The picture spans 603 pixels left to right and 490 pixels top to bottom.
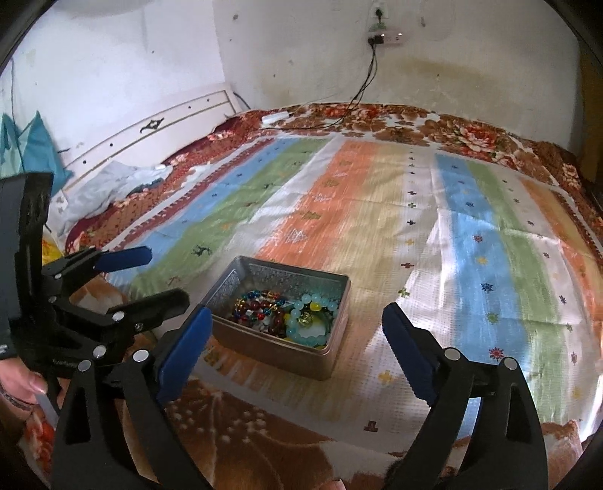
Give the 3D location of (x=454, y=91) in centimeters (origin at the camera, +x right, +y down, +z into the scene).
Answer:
(71.3, -71.9, 70.9)

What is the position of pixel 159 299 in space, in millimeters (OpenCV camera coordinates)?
(-81, 30, 113)

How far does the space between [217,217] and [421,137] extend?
0.80m

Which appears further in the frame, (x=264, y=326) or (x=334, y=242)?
(x=334, y=242)

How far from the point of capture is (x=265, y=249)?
37.5cm

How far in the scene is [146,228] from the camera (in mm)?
466

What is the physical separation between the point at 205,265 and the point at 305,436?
12.20 inches

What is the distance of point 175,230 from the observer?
1.478 feet

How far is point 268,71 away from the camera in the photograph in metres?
1.03

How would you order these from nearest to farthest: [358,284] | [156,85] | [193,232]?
[358,284], [193,232], [156,85]

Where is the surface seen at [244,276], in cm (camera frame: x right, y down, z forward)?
(-7.1, 3.8, 28.7)

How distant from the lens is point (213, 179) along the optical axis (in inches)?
25.26

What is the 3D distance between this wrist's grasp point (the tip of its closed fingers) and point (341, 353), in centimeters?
13.4

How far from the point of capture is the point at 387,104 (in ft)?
2.99

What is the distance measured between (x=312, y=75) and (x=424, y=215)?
102.9cm

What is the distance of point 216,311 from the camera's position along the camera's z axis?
9.57 inches

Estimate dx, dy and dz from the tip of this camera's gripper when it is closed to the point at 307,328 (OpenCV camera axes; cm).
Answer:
(0.7, 5.9, 13.1)

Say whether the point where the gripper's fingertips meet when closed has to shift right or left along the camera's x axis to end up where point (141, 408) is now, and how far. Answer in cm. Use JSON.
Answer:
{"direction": "left", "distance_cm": 4.6}

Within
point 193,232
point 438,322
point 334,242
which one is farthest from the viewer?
point 193,232

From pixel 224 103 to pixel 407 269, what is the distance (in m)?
1.38

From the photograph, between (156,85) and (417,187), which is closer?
(417,187)

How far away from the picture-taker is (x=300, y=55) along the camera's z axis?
2.978 feet

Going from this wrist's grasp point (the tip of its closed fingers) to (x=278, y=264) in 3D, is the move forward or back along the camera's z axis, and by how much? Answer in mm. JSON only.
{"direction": "forward", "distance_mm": 129}

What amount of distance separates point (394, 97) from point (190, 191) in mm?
990

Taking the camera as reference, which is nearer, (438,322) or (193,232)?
(438,322)

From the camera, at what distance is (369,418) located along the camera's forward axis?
0.553 feet

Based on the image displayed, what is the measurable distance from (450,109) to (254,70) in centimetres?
109.1
